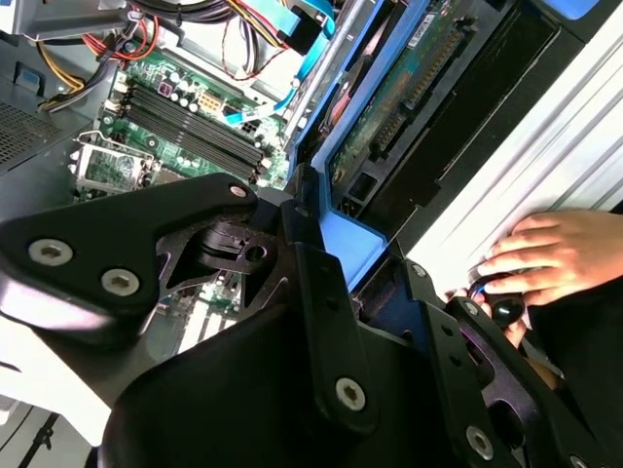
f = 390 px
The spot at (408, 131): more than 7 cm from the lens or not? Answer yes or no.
yes
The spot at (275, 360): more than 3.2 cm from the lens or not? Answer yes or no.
yes
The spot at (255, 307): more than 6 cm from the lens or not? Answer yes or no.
yes
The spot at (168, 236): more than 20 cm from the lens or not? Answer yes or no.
no
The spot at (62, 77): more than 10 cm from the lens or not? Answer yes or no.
yes
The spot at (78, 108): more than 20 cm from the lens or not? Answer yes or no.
yes
